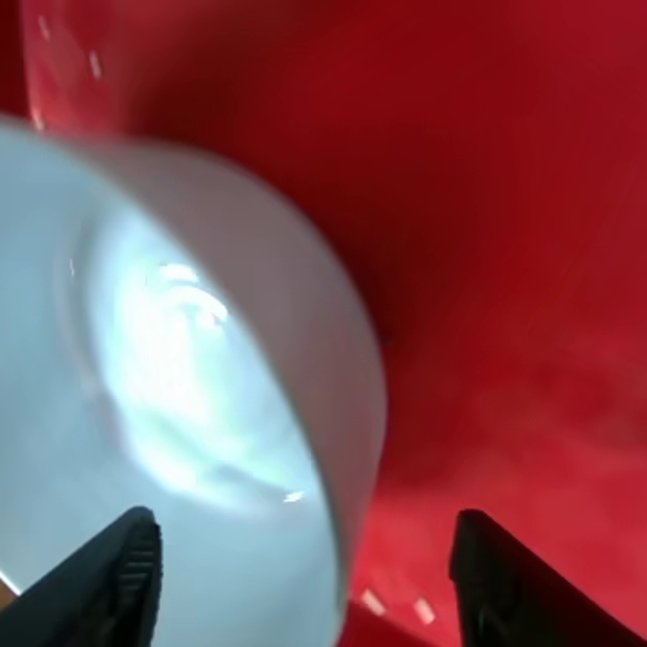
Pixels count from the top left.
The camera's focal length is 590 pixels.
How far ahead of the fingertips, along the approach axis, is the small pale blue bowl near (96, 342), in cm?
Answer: 6.5
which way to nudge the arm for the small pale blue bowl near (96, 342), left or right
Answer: left
